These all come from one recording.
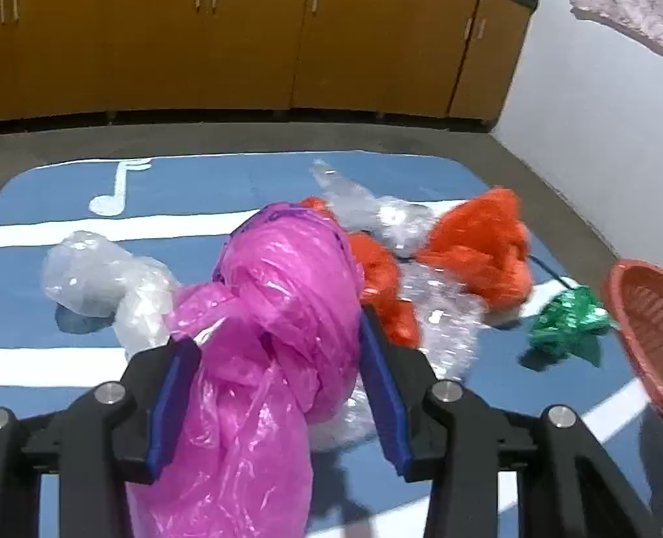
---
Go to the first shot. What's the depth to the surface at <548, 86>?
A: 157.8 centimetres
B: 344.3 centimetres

A

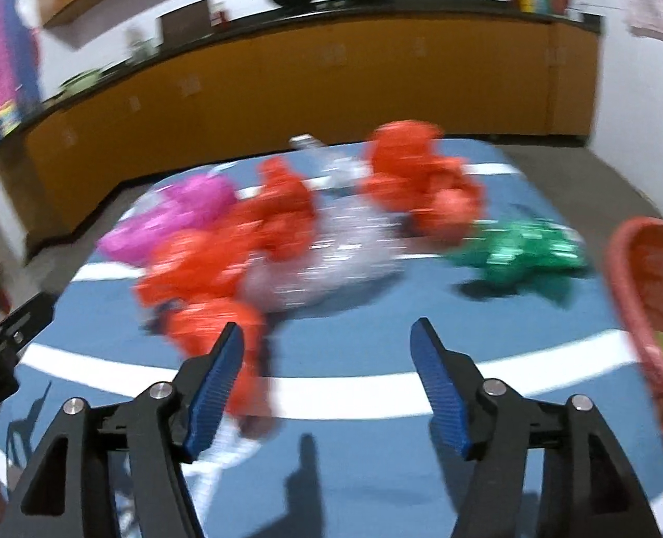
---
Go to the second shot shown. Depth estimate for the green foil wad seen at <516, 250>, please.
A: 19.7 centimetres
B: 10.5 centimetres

A

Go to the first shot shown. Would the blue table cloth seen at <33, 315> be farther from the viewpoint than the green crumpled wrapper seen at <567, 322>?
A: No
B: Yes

A

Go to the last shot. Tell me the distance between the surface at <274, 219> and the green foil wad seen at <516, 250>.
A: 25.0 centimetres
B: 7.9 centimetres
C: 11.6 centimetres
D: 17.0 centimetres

D

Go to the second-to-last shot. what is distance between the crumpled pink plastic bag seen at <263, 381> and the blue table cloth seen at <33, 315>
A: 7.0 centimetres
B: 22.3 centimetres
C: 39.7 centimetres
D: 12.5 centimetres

B

